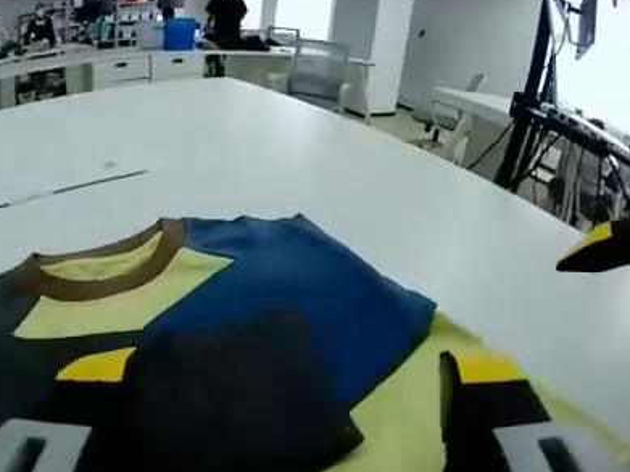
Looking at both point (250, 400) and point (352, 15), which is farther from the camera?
point (352, 15)

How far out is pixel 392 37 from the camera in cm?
359.5

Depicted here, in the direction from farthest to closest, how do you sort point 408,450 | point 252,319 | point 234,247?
point 234,247, point 252,319, point 408,450

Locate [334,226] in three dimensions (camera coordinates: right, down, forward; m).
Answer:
(0.018, -0.009, 0.316)

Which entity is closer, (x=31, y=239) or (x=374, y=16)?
(x=31, y=239)

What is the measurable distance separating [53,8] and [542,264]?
21.007 ft

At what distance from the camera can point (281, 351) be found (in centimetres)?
18.4

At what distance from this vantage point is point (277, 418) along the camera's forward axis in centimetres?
15.0

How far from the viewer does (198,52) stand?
200.4 cm

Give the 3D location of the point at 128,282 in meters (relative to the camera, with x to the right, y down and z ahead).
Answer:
(-0.127, 0.034, 0.206)

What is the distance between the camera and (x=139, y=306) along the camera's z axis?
0.192m

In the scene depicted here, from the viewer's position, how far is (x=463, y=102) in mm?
1838

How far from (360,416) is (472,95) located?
235.1 cm

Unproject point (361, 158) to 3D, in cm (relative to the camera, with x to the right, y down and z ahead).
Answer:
(6.7, -10.9, 47.1)

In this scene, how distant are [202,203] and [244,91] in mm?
582

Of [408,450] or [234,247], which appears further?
[234,247]

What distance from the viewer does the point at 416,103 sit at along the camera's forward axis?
435.4 centimetres

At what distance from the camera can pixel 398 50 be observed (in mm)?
3774

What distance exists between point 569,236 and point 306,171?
0.380 meters

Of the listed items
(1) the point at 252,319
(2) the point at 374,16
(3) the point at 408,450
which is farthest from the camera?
(2) the point at 374,16

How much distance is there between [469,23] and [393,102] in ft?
5.039

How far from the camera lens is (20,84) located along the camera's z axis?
2.667m

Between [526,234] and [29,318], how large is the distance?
1.605 feet
